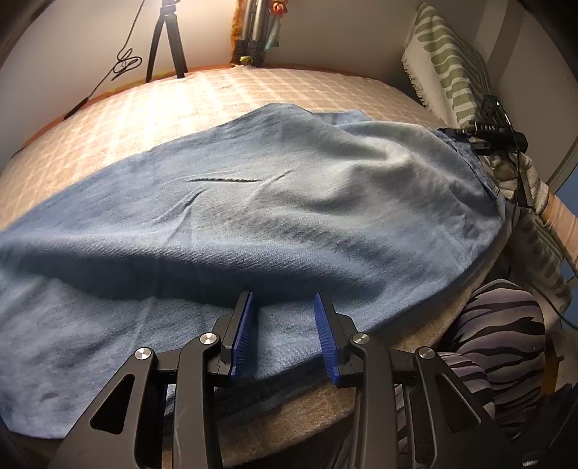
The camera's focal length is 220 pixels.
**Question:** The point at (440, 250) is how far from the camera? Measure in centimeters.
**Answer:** 15.6 cm

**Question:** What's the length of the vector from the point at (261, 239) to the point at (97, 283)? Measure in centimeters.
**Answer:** 10.6 cm

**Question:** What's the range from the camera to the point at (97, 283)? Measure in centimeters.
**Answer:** 9.7 cm

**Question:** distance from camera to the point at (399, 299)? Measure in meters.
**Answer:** 0.130 m

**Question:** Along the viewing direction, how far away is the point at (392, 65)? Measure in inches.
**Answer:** 20.1 in

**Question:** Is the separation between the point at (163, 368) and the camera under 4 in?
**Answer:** Yep

